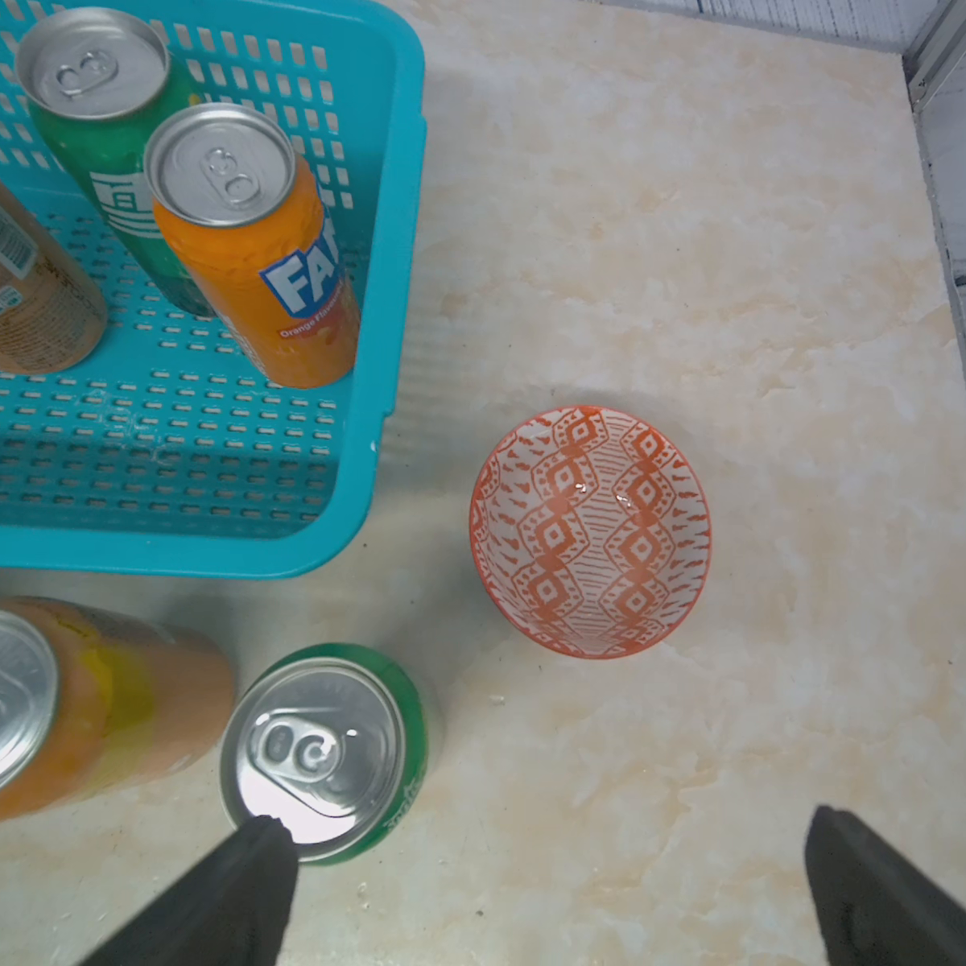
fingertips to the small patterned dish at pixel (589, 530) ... 8 inches
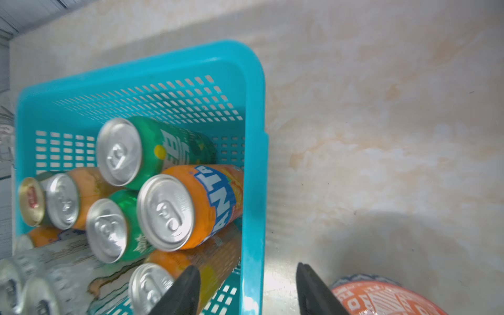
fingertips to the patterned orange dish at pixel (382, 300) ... 5 inches
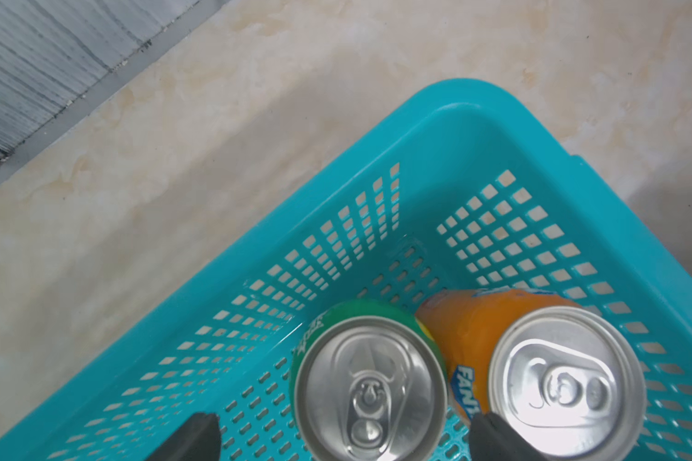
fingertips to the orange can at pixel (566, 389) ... 3 inches
